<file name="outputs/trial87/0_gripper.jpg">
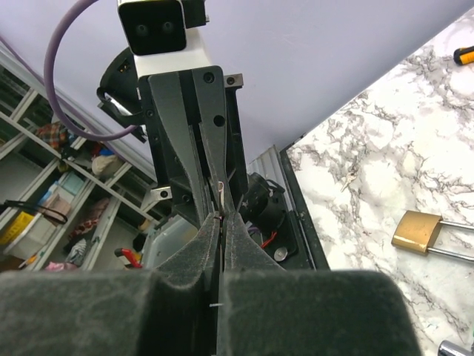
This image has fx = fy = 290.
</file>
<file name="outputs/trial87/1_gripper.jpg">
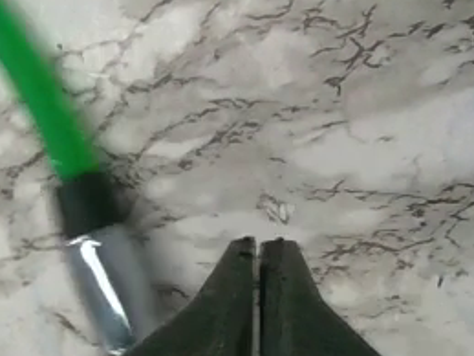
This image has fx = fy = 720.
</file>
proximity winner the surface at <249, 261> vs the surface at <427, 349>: the surface at <249, 261>
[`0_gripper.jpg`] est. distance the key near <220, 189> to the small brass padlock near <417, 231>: 33.1 cm
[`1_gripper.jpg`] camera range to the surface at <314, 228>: 21.7 cm
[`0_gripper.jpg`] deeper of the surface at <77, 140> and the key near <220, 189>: the surface at <77, 140>
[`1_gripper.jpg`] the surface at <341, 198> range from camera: 21.1 cm
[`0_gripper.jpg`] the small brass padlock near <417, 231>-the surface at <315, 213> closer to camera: the small brass padlock near <417, 231>
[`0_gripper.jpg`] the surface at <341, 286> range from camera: 3.3 cm
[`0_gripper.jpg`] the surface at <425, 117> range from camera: 51.1 cm
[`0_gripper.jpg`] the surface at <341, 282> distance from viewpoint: 3.3 cm
